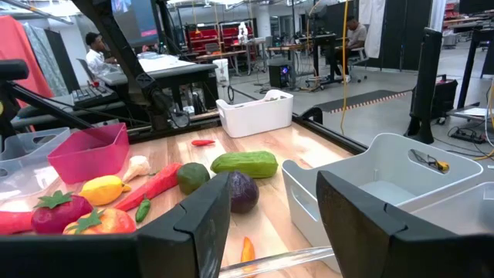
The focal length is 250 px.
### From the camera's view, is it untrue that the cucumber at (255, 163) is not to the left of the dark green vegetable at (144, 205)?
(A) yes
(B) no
(B)

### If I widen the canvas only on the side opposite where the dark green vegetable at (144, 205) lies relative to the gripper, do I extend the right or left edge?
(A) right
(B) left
(A)

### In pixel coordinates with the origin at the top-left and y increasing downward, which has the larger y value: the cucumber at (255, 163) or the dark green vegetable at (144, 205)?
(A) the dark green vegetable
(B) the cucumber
(A)

